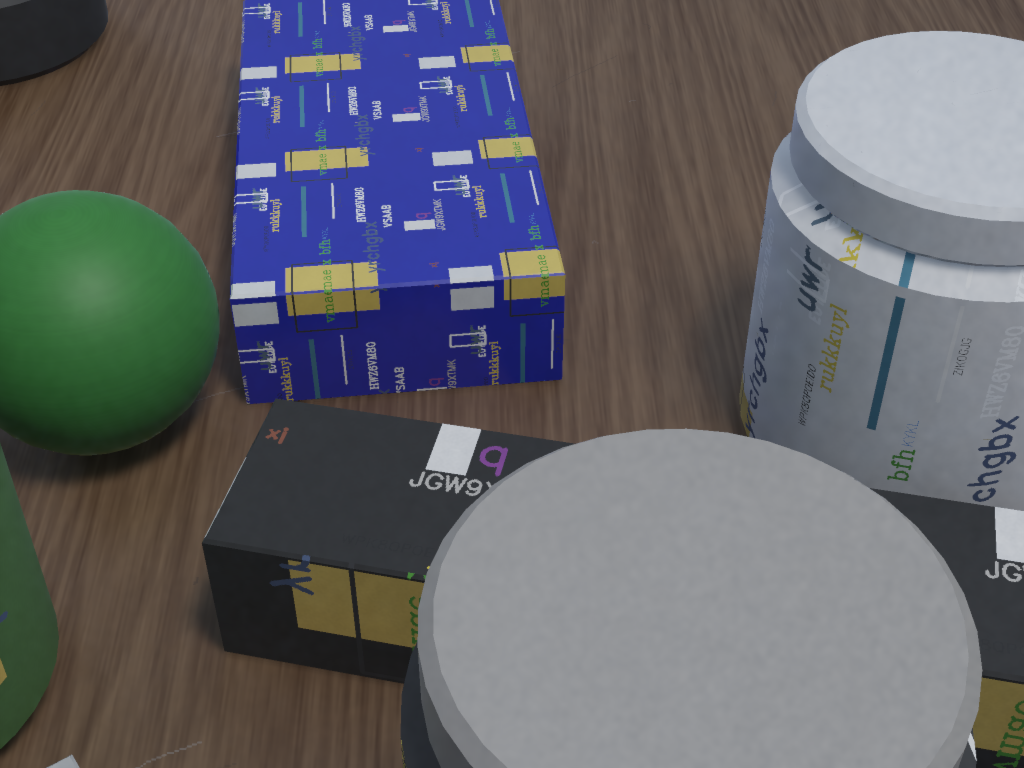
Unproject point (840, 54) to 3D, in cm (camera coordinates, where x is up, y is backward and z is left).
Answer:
(7.8, -34.0, -7.7)

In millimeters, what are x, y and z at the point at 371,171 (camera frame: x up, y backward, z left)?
(60, -410, 40)

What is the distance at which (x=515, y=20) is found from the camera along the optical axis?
0.56 m

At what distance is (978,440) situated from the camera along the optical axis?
32.8 cm

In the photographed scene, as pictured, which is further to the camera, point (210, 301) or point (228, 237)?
point (228, 237)

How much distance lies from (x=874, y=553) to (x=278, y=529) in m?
0.15

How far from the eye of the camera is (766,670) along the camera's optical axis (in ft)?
0.57

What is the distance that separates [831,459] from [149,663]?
6.52 inches

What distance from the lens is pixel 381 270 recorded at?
375mm

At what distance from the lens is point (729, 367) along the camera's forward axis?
1.325 feet

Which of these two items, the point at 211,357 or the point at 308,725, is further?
the point at 211,357

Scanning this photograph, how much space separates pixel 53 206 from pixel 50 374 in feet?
0.14

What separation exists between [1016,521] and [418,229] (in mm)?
171

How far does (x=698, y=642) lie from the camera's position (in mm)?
176

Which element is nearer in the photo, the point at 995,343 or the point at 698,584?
the point at 698,584

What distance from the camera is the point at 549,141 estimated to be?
1.615 ft

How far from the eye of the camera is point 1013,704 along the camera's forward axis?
0.28 meters
